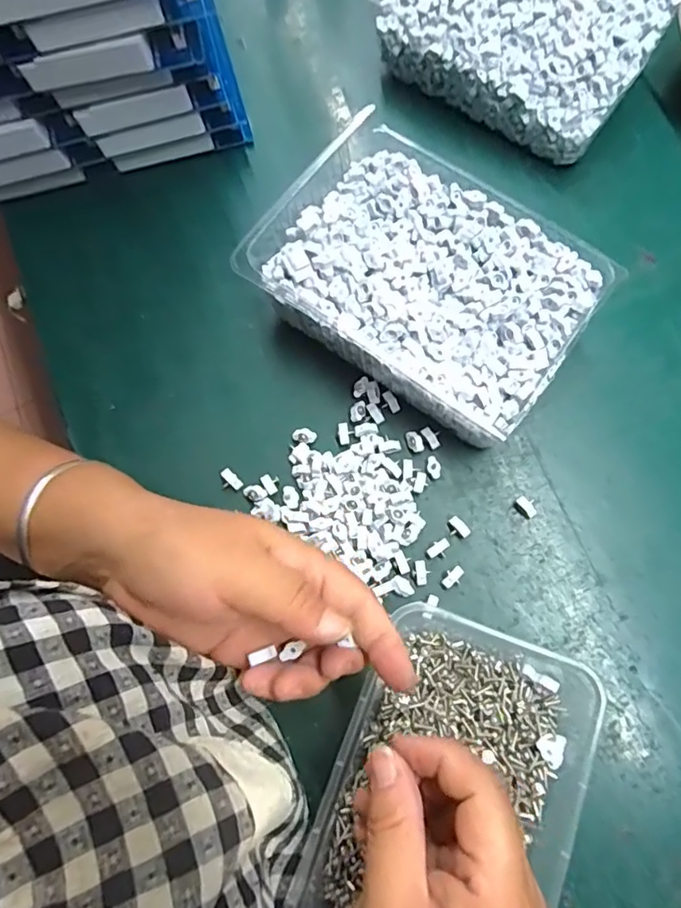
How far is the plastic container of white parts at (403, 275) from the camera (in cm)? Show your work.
Edge pixels: (291, 184), (561, 367)
Actual span: about 19.6 cm
Span in the image = sqrt((561 - 291)^2 + (367 - 184)^2) = 326 px
Focal length: about 540 px
Depth = focal length * actual span / span in the image = 540 * 19.6 / 326 = 32.5 cm
